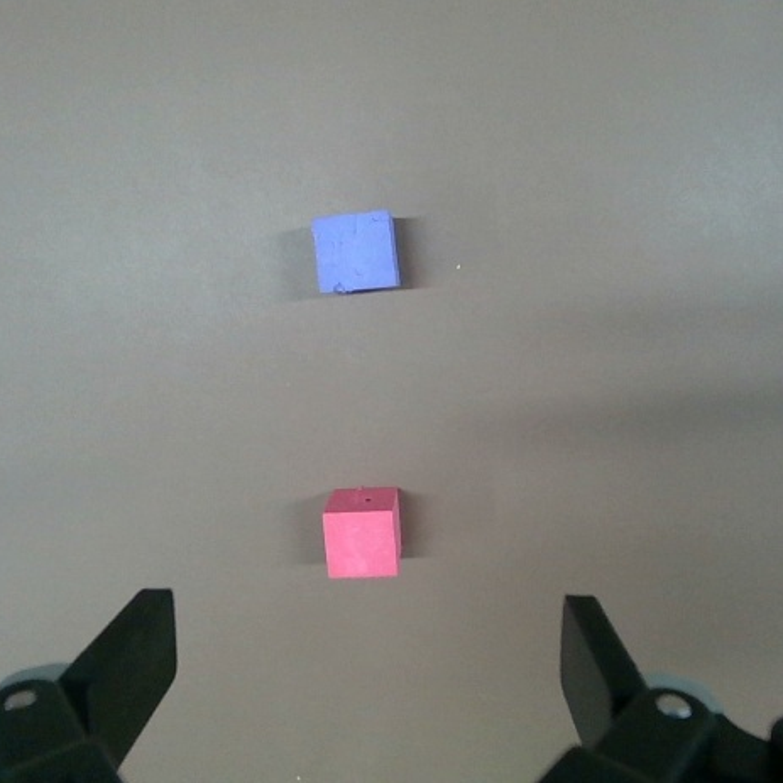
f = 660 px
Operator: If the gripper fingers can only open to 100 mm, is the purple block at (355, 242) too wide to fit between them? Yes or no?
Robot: no
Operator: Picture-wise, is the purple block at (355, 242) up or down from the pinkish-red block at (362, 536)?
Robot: up
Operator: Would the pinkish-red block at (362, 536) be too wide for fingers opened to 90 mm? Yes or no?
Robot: no
